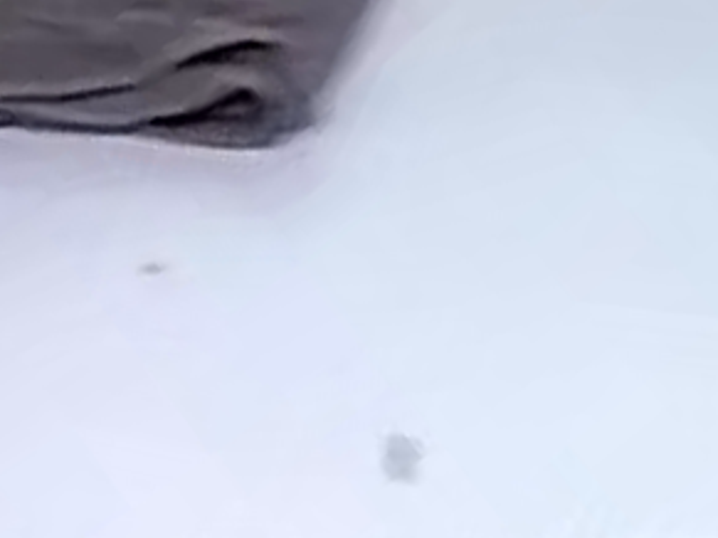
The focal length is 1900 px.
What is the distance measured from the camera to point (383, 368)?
59.5cm

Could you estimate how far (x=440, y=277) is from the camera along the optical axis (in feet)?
1.999

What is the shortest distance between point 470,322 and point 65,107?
0.155 meters

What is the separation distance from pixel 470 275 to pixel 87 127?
136 mm

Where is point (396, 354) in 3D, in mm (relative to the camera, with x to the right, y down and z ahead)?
(11, 26, 597)

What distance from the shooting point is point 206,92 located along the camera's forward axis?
2.059ft

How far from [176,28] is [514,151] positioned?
12.2 centimetres

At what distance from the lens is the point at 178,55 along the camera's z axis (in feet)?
2.075

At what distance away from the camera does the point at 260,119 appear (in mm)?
624

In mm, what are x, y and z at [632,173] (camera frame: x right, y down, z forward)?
(90, -31, 635)

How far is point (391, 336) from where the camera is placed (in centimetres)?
60.0

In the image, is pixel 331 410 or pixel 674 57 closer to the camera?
pixel 331 410

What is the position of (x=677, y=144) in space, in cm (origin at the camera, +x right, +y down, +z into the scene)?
(10.5, -4.1, 64.1)

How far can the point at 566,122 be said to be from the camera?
64.6 centimetres

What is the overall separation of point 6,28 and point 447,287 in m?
0.182

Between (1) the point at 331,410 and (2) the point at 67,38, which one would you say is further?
(2) the point at 67,38

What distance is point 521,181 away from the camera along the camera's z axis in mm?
630

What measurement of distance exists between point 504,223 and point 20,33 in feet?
0.590

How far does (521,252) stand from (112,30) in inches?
6.29

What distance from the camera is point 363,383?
0.592 metres
